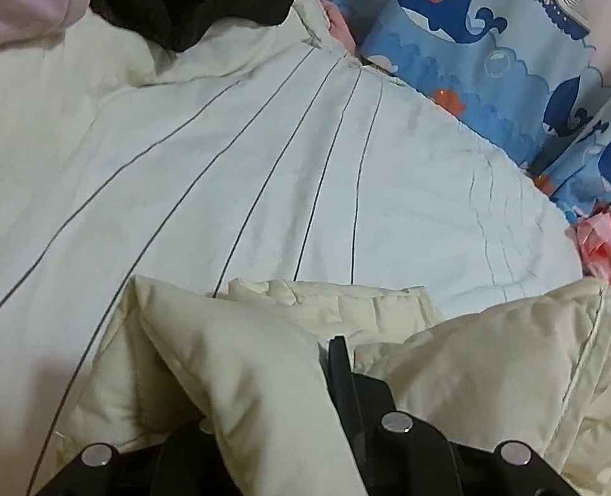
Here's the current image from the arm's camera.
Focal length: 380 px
Between the whale-print curtain at (x=467, y=20) and the spot at (x=65, y=225), which is further from where the shot was taken? Answer in a sentence. Answer: Of the spot at (x=65, y=225) and the whale-print curtain at (x=467, y=20), the camera is farther from the whale-print curtain at (x=467, y=20).
What's the depth to the white striped bed cover at (x=192, y=189)? Answer in a sentence. Answer: The z-distance from the camera to the white striped bed cover at (x=192, y=189) is 290 millimetres.
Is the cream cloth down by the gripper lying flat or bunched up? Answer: Bunched up
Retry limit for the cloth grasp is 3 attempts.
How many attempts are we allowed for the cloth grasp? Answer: 3 attempts
I want to know how far the spot at (x=446, y=282) is from the camera. Answer in a sentence. Answer: The camera's distance to the spot at (x=446, y=282) comes out to 417 millimetres.
Are the camera and the spot at (x=343, y=36) less than 400 millimetres apart? Yes or no? Answer: No
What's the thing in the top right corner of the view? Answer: It's a blue fabric printed with whales and bubbles, probably a curtain.
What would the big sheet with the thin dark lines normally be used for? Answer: It's normally used to cover a bed.
